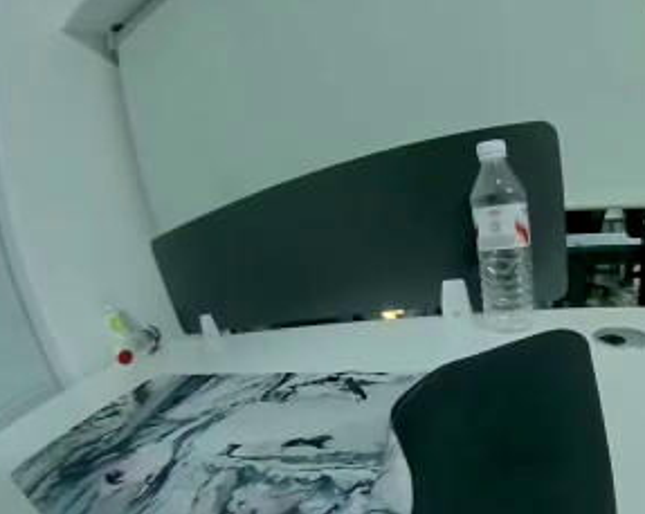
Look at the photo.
The real-world distance between point (x=452, y=299) and point (x=486, y=221) is approximately 14.5cm.
Looking through the camera, point (x=452, y=299) is about 47.9cm away.
From where the picture was taken, point (x=174, y=391) is about 46.5cm away.
Point (x=486, y=221) sits 37.9cm from the camera.
The distance from the camera to point (x=311, y=483) comes out to 19.8cm.
The z-distance from the camera to point (x=115, y=425) is 39.5cm.
